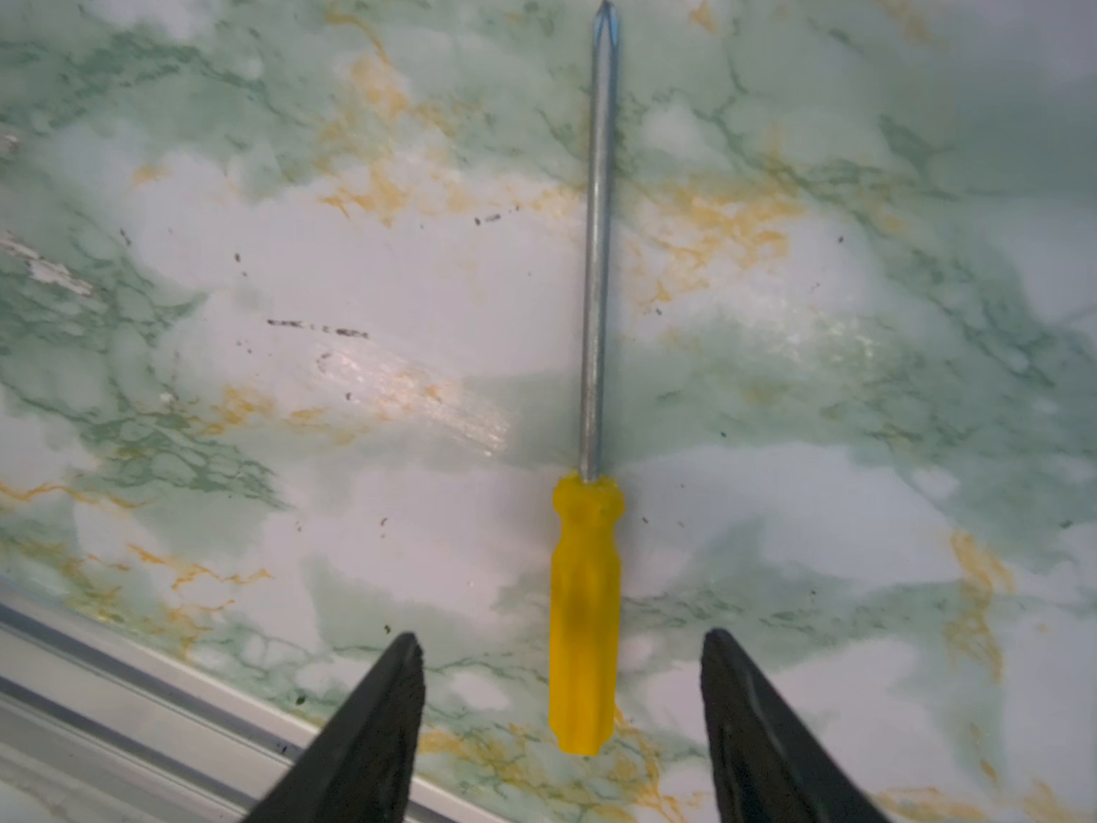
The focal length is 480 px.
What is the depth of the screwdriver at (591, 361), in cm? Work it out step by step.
Actual size ≈ 16.5 cm
Edges: (583, 754), (599, 9)
Apparent size = √((599 − 583)² + (754 − 9)²) = 745 px
Distance = focal length × actual size ÷ apparent size = 480 × 16.5 ÷ 745 = 10.6 cm
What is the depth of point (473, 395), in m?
0.121
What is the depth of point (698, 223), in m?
0.106
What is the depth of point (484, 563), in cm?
13.1
